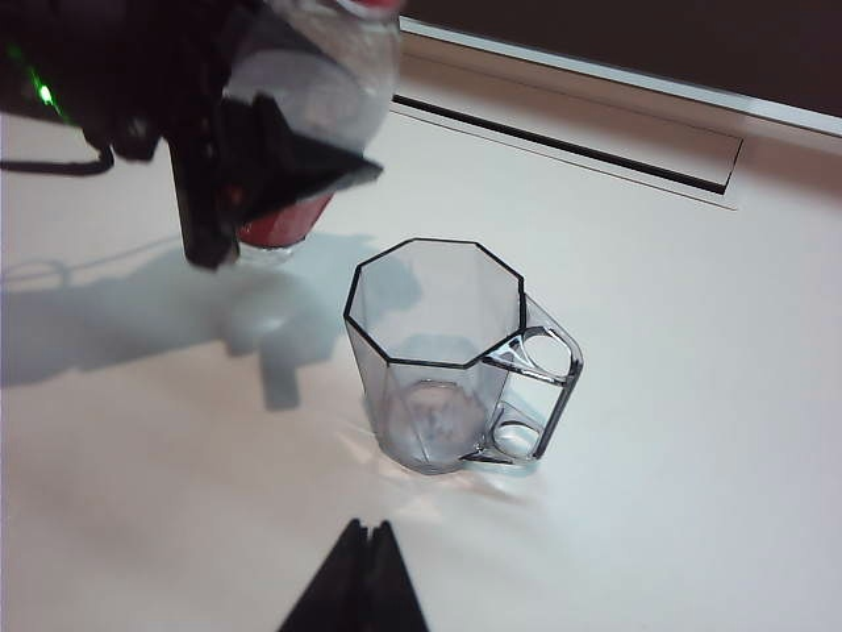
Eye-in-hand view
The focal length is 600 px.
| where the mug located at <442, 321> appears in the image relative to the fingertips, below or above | Above |
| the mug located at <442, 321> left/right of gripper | Right |
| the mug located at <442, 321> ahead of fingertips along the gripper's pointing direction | 20.3cm |
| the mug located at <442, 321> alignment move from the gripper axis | Right by 1.2cm and down by 8.5cm |
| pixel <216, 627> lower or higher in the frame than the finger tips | Lower |
